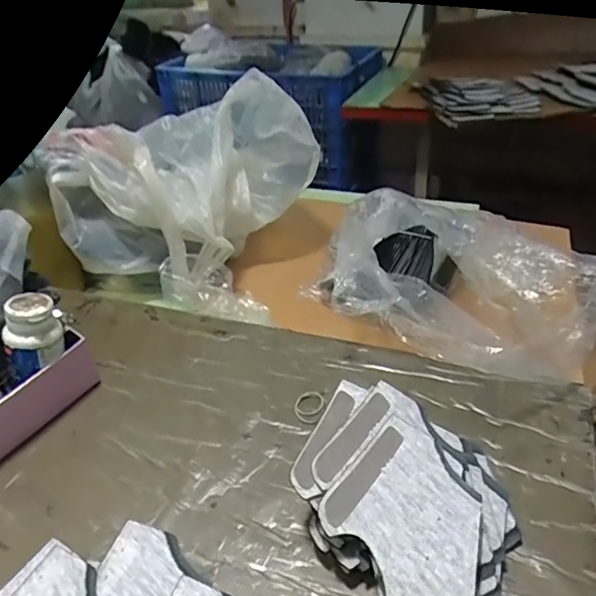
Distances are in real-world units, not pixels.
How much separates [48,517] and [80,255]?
35.3 centimetres

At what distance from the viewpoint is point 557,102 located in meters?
1.223

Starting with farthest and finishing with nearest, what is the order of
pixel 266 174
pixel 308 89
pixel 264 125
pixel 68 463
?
pixel 308 89
pixel 266 174
pixel 264 125
pixel 68 463

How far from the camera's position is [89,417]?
1.667ft

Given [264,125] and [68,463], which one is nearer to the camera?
[68,463]

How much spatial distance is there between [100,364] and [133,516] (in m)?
0.194

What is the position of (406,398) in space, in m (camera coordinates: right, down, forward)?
(0.088, 0.081, 0.429)

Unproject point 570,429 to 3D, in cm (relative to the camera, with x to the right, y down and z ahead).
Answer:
(23.1, 11.2, 45.0)

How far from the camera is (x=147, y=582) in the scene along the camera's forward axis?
37.9 centimetres

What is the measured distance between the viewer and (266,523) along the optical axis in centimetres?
41.1

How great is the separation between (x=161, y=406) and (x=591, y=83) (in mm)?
1191

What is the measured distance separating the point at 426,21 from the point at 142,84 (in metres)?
0.884

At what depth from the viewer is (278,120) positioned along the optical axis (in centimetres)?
67.5

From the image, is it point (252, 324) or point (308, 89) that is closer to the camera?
point (252, 324)

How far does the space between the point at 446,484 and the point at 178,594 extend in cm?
20.2

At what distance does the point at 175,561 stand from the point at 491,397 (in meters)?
0.305

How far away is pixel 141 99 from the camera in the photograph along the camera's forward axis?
66.18 inches

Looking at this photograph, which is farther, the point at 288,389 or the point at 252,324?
the point at 252,324

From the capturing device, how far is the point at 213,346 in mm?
570

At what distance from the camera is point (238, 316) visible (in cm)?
62.1

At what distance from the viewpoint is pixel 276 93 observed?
0.654 m

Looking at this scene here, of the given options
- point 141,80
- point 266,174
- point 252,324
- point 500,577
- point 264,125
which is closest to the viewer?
point 500,577

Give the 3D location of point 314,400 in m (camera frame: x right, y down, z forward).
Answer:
(0.015, 0.097, 0.503)
